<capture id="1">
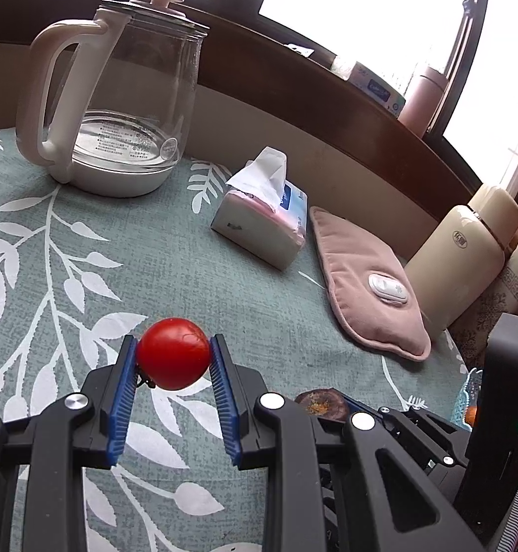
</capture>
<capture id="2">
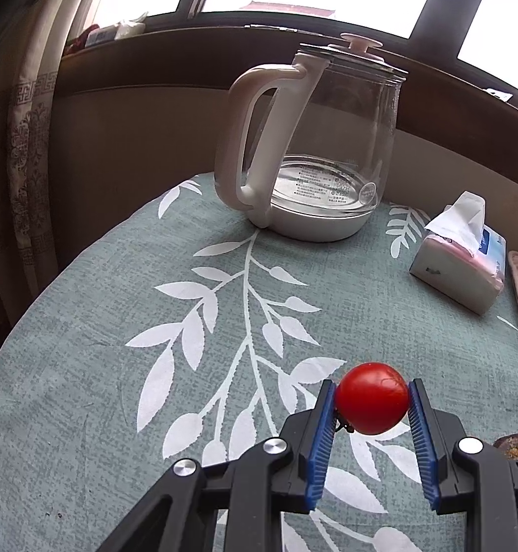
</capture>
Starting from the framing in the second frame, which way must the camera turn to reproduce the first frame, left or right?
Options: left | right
right
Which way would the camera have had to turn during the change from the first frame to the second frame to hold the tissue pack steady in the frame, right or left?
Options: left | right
right
